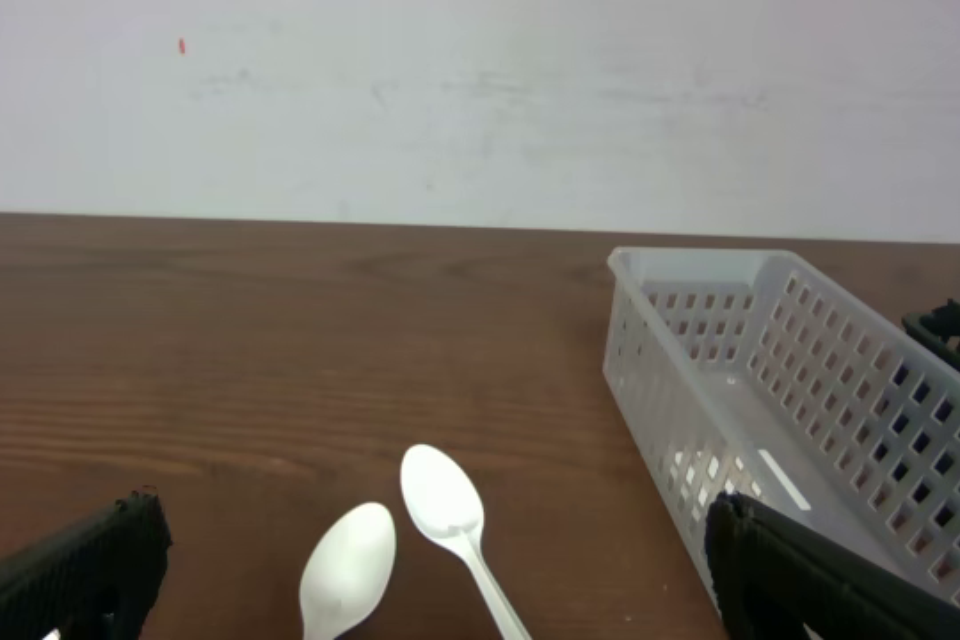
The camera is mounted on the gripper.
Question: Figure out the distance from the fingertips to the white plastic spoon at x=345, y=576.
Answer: roughly 18 centimeters

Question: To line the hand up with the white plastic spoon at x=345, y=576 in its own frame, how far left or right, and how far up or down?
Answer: left by 4 centimeters, then down by 14 centimeters

